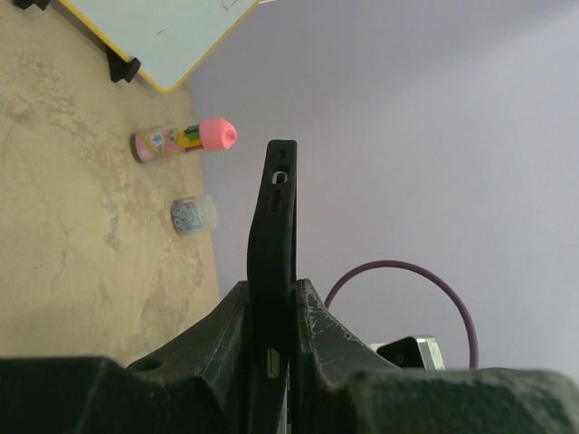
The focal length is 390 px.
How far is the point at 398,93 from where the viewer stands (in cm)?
78.0

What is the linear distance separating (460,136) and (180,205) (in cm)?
54.7

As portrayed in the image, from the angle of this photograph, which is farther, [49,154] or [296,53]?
[296,53]

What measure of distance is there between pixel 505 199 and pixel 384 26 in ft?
1.385

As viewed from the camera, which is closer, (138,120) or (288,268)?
(288,268)

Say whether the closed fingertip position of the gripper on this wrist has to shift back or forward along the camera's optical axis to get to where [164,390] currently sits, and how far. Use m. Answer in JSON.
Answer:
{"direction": "back", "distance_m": 0.104}

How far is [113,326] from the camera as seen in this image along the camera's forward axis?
0.400m

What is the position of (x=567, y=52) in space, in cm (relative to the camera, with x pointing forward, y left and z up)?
(74.4, -54.3, 32.0)

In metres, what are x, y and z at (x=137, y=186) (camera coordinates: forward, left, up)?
(0.504, 0.195, 0.039)

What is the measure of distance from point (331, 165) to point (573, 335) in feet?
1.846

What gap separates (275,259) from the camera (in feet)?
0.364

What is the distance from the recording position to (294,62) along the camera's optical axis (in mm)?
809

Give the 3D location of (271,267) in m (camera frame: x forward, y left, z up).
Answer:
(0.111, 0.005, -0.014)

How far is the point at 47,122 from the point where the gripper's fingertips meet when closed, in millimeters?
315

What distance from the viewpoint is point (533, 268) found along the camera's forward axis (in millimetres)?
730

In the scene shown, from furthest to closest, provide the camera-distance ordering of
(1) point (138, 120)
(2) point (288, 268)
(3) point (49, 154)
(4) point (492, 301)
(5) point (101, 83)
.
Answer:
(4) point (492, 301) → (1) point (138, 120) → (5) point (101, 83) → (3) point (49, 154) → (2) point (288, 268)

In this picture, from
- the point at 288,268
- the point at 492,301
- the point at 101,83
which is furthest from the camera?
the point at 492,301

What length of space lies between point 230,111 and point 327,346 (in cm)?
78.7

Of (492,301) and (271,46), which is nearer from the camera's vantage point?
(492,301)

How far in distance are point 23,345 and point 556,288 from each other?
83.0 centimetres

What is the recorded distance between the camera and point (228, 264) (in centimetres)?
79.8

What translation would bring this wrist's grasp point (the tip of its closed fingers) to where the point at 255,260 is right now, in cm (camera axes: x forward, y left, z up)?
(-3.6, 0.5, 1.4)

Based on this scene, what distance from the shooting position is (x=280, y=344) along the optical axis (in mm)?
113

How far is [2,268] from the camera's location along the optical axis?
0.918ft

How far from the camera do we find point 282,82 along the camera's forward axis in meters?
0.809

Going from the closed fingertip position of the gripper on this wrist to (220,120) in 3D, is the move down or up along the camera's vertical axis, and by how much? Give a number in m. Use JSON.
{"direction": "up", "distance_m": 0.148}

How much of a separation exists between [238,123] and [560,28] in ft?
2.181
